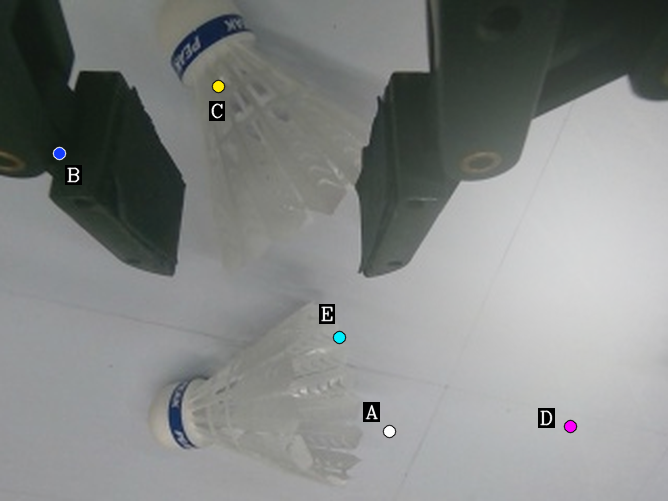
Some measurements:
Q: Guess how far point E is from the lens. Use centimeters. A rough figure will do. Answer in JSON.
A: {"result_cm": 19}
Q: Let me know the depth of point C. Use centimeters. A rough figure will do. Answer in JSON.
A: {"result_cm": 12}
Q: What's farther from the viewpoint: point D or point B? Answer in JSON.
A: {"result": "point D"}
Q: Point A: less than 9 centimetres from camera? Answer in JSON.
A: {"result": false}
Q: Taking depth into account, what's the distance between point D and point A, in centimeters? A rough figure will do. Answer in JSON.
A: {"result_cm": 9}
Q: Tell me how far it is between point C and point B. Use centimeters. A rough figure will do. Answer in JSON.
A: {"result_cm": 6}
